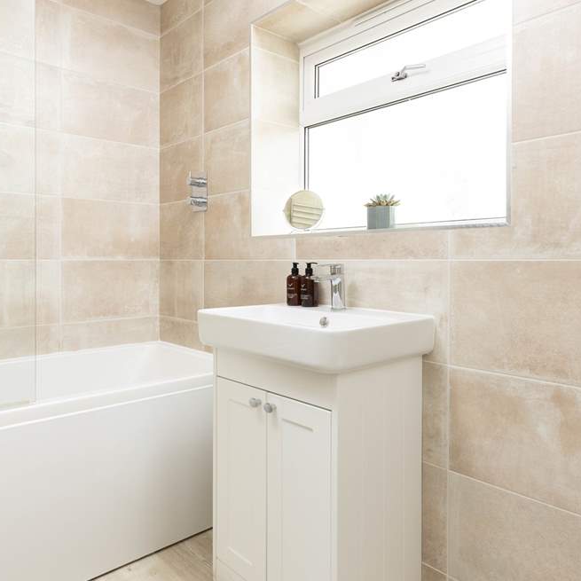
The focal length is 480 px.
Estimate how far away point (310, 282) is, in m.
1.81
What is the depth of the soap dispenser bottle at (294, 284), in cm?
185.1
